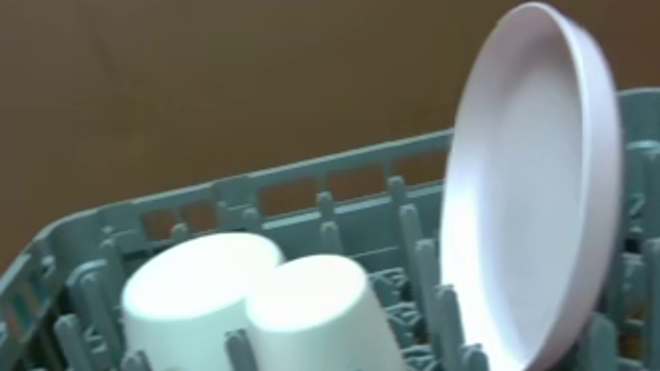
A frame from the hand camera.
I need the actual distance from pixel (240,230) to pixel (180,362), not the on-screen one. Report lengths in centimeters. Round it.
Somewhere around 18 centimeters.
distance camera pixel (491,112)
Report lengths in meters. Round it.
Around 0.38 meters.
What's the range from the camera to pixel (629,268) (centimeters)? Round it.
Somewhere near 38 centimeters.
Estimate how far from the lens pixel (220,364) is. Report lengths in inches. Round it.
The camera is 13 inches from pixel (220,364).
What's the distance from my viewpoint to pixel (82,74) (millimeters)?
It's 568 millimeters away.
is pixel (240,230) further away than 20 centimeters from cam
yes
